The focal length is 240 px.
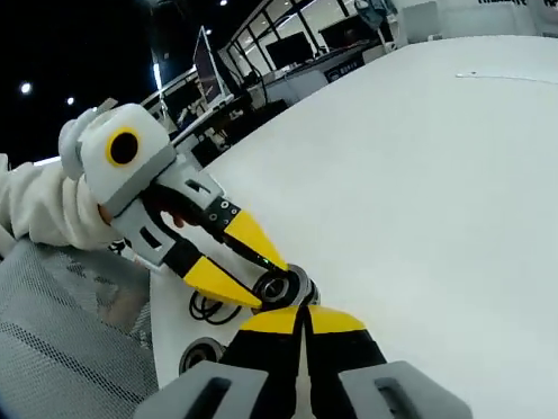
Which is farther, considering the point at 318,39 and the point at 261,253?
the point at 318,39

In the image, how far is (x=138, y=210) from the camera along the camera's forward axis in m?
0.161

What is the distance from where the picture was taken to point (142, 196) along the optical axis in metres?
0.172

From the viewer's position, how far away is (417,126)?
0.228 metres

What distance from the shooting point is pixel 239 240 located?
0.150 metres

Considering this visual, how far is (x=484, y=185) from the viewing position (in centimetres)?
12.3

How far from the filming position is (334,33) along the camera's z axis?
256.2cm

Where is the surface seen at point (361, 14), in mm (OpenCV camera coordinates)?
(772, -1893, 1632)

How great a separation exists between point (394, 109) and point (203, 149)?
3913 millimetres

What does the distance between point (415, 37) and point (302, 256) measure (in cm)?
244.0

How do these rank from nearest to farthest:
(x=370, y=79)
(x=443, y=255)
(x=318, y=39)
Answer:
1. (x=443, y=255)
2. (x=370, y=79)
3. (x=318, y=39)

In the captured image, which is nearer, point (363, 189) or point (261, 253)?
point (261, 253)

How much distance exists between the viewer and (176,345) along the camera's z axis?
6.54 inches

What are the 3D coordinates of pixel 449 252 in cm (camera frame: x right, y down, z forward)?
(9.7, 2.7, 11.1)

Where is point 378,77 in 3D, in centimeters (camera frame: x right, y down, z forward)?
(24.6, -33.0, 49.2)

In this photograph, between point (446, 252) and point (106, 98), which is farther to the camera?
point (106, 98)

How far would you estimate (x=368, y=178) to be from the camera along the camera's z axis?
0.677ft

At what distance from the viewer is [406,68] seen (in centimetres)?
45.4

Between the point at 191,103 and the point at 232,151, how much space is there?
3.500 meters

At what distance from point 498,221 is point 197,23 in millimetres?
859

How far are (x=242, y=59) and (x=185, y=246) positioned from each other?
5890 millimetres

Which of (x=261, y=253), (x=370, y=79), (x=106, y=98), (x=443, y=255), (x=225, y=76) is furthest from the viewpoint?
(x=106, y=98)

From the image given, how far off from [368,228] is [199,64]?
852mm
